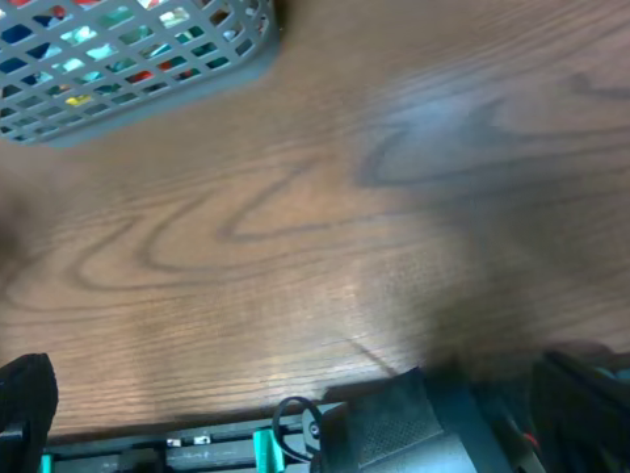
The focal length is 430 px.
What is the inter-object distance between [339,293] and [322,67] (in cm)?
21.4

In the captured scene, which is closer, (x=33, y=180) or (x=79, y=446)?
(x=79, y=446)

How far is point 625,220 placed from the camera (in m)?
0.297

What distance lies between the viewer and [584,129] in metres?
0.318

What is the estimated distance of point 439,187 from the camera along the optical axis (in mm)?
343

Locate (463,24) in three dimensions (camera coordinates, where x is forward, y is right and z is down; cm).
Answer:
(36.7, 12.7, -18.1)

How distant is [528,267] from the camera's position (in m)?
0.310

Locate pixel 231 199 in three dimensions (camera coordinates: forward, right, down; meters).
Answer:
(0.405, -0.080, -0.036)

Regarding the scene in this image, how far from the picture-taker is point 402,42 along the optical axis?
1.255 ft

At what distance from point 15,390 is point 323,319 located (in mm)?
280

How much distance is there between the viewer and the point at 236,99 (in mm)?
429

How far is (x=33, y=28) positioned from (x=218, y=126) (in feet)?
0.570

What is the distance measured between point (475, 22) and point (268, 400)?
0.361 metres

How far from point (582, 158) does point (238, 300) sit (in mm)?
293

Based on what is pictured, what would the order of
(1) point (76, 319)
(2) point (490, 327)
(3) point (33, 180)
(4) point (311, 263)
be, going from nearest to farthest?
1. (2) point (490, 327)
2. (4) point (311, 263)
3. (1) point (76, 319)
4. (3) point (33, 180)

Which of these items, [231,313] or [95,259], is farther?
[95,259]

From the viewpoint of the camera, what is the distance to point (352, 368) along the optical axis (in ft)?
1.097

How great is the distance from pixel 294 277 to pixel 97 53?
0.249 m

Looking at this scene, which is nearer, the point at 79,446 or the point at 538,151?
the point at 538,151

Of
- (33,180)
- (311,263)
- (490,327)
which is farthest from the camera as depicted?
(33,180)

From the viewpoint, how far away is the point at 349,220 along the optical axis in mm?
362

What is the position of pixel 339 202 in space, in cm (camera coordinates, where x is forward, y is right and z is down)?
(36.8, 2.0, -2.9)

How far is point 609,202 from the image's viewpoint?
0.302m
